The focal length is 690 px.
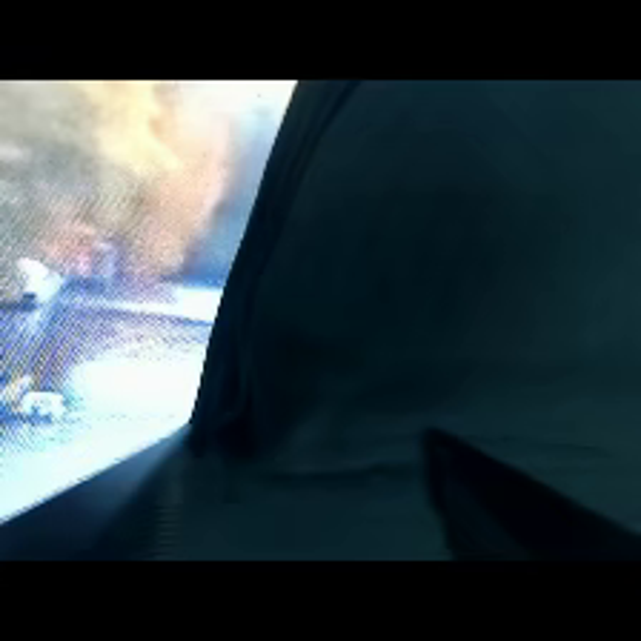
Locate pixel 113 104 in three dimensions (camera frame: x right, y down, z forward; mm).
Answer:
(-42, -52, 156)

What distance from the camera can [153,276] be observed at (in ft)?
0.590

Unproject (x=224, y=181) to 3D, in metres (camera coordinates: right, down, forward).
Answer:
(-0.019, -0.038, 0.174)

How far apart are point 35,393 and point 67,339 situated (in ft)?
0.063

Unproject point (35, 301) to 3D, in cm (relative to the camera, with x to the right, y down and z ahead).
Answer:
(-6.7, -0.8, 17.4)

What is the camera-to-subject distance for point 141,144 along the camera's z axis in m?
0.162

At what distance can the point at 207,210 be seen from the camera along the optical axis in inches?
6.94

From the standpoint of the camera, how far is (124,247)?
17.3 centimetres

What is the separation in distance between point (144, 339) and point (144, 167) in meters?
0.049

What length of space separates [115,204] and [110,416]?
2.56 inches

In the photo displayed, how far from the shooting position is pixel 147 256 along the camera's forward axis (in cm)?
17.6

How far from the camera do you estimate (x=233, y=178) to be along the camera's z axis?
0.571 feet

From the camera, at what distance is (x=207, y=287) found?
18.8 centimetres

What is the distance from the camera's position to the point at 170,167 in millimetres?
167

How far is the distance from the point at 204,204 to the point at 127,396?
0.062m

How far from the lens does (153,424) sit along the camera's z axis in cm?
20.6
